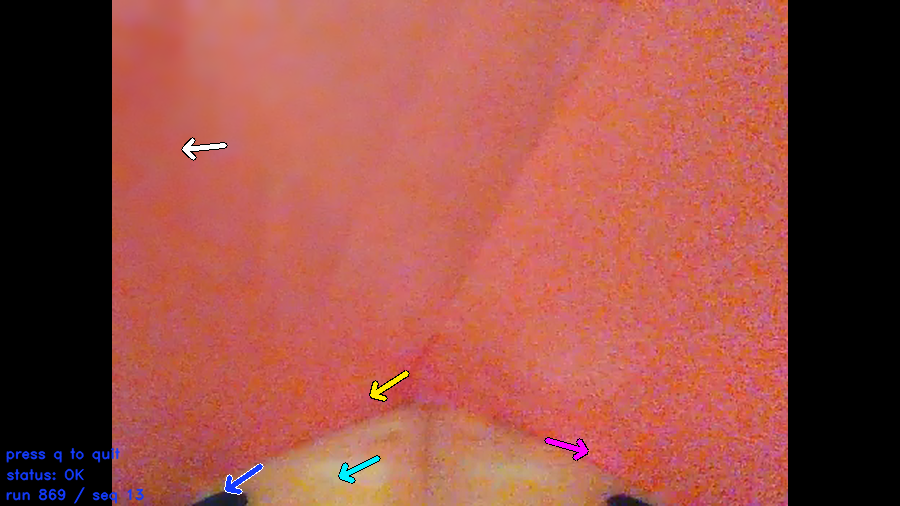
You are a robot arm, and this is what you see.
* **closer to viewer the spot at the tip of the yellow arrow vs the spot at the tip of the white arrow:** The spot at the tip of the white arrow.
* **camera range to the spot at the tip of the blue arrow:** 6.4cm.
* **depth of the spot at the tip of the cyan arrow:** 7.0cm.
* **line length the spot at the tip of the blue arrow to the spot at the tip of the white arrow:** 4.0cm.
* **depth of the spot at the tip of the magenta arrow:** 7.3cm.
